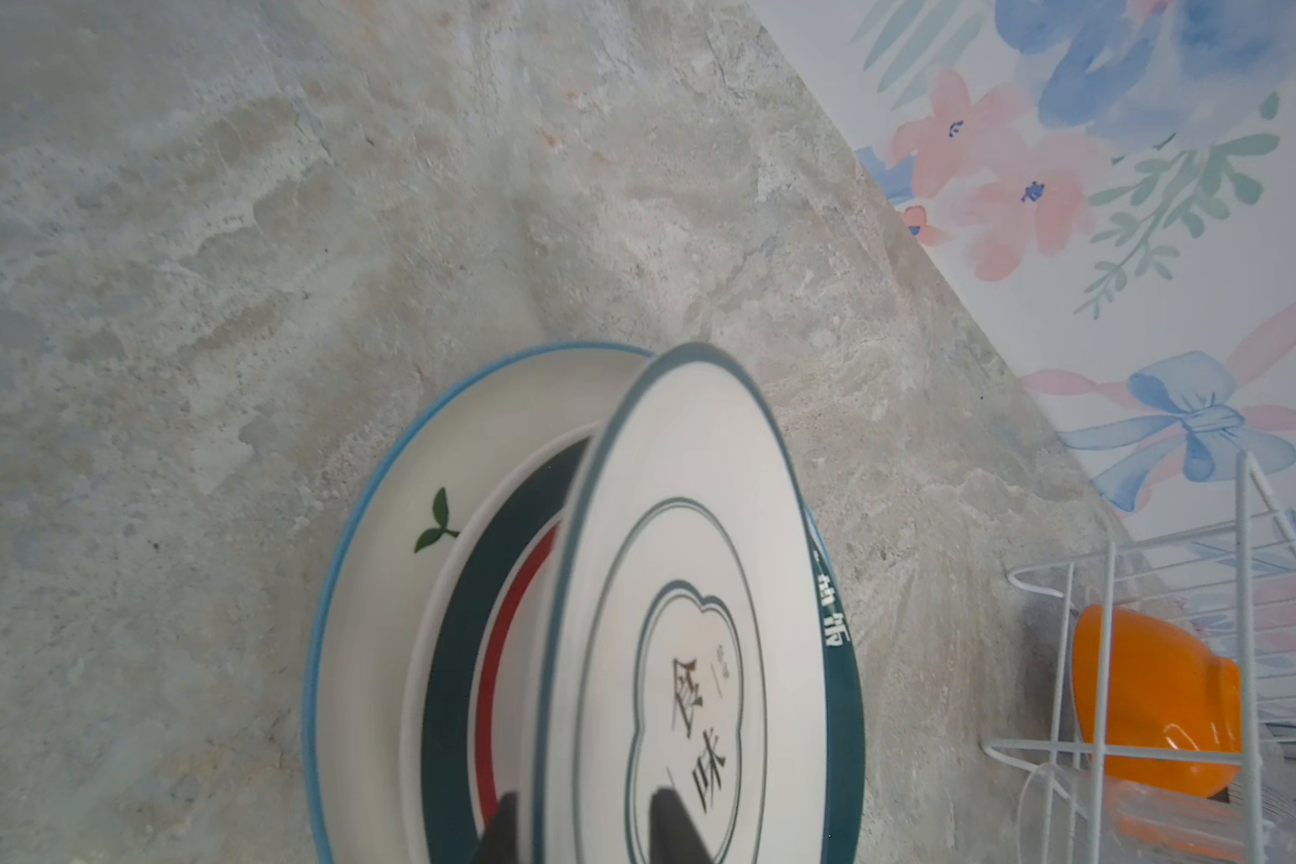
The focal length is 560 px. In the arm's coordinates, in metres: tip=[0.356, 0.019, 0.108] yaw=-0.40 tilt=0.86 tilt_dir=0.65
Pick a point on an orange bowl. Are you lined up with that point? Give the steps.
Orange bowl: pixel (1176, 684)
Spot straight below the gripper: (585, 824)
Error right in the image ~ 0.397 m
Error up in the image ~ 0.008 m
Image right, in the arm's axes = (cos(yaw), sin(yaw)) = (cos(-0.40), sin(-0.40)) = (0.921, -0.389)
Image up, in the arm's axes = (-sin(yaw), cos(yaw)) = (0.389, 0.921)
Move = error right * image right + error up * image up = 0.397 * (0.921, -0.389) + 0.008 * (0.389, 0.921) = (0.369, -0.147) m
Target = tip + move = (0.356, 0.019) + (0.369, -0.147) = (0.725, -0.128) m
Distance to move = sqrt(0.369**2 + (-0.147)**2) = 0.397 m
Lined up (within 0.02 m)? 0.397 >= 0.02, so no
